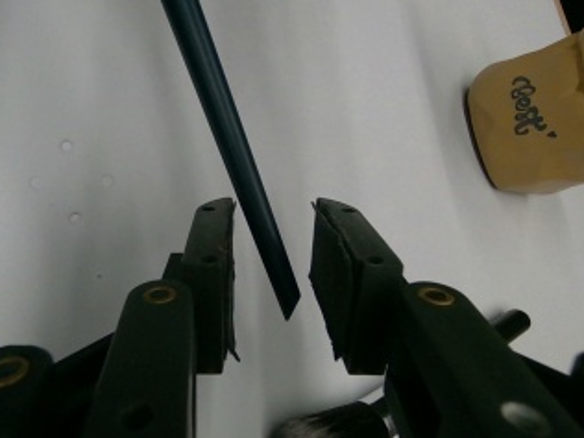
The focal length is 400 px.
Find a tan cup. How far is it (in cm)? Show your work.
Position in the image: (549, 98)
Opposite edges: (542, 49), (580, 181)
Apparent size = √((580 − 542)² + (181 − 49)²) = 137 px
Actual size ≈ 7.2 cm
Depth = focal length × actual size ÷ apparent size = 400 × 7.2 ÷ 137 = 21.0 cm
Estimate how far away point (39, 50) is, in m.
0.12
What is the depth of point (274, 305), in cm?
13.9
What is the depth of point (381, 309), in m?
0.07
